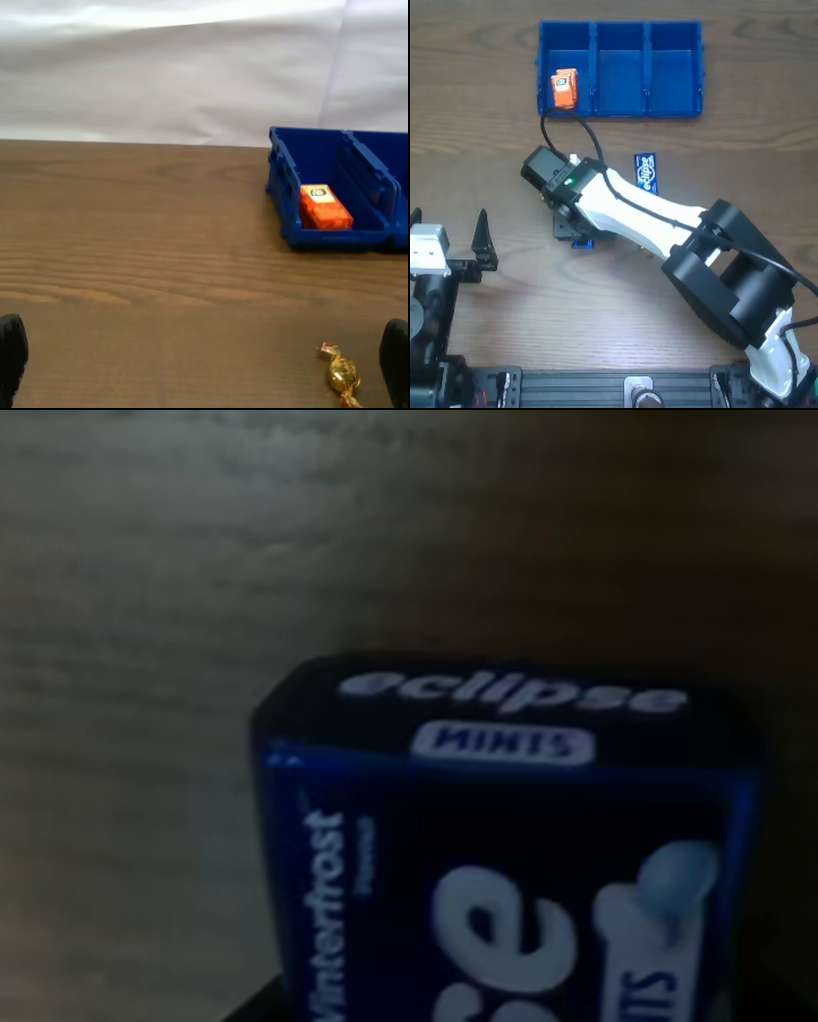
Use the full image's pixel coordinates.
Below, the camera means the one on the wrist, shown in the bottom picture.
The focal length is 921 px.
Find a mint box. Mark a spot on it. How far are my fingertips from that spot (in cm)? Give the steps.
Where the fingertips would meet: pixel (550, 979), depth ≈ 9.9 cm
Mint box: pixel (505, 920), depth ≈ 6.8 cm
Ahead = object depth − fingertip depth = 6.8 − 9.9 = -3.1 cm
Right of the fingertips ≈ -0.3 cm
Down from the fingertips ≈ -1.4 cm
Distance = √(ahead² + right² + down²) = √((-3.1)² + (-0.3)² + (-1.4)²) = 3.4 cm
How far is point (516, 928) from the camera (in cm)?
6.8
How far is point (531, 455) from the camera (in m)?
0.078
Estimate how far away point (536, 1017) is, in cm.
7.0
